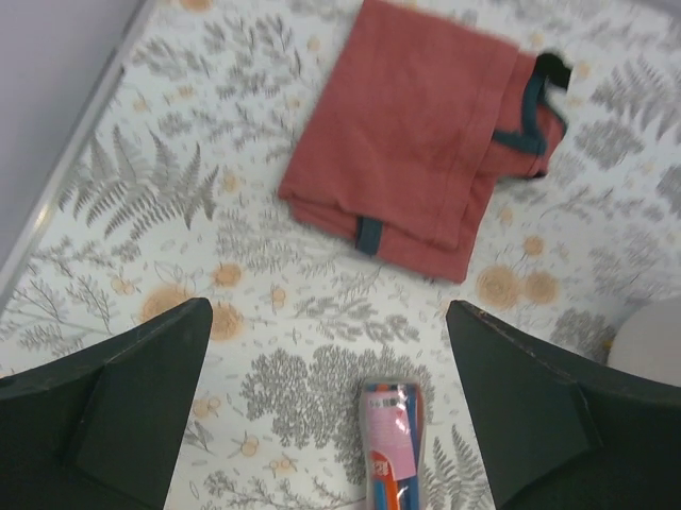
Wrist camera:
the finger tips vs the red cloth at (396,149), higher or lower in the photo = lower
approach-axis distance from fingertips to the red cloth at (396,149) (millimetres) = 217
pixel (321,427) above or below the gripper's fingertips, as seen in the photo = below
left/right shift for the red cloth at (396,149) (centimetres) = right: 5
